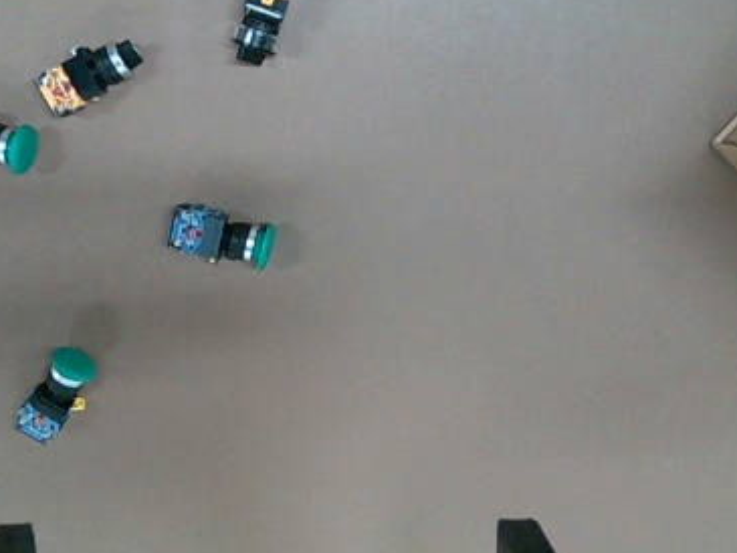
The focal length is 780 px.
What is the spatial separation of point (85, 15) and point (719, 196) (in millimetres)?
515

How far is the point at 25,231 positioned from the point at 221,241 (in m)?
0.164

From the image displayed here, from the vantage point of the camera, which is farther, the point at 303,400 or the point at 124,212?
the point at 303,400

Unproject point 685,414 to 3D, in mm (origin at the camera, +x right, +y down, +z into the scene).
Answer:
(270, 118, 688)

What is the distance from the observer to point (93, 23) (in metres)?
0.574

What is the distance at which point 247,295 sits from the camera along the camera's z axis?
0.639 meters

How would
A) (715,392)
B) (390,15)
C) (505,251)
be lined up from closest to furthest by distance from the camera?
(390,15) < (505,251) < (715,392)

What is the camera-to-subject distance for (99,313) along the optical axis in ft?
2.091

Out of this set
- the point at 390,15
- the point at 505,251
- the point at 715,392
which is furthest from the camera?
the point at 715,392

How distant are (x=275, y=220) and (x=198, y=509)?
0.272 m

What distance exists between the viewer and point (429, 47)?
0.592 m

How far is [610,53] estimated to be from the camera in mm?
601

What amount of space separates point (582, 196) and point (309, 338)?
248 millimetres

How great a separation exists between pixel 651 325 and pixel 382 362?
225 millimetres

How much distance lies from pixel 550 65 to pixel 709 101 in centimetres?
12.8

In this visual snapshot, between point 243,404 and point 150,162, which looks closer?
point 150,162

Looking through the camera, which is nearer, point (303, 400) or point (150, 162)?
point (150, 162)

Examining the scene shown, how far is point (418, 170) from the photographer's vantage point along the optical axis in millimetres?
618

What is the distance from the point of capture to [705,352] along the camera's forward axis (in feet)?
2.210

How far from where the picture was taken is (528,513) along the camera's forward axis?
2.324 feet

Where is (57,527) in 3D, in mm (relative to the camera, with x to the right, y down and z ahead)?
(-280, 226, 690)

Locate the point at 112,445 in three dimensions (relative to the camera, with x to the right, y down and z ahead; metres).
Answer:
(-0.223, 0.147, 0.671)

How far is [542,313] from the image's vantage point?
65.7 cm
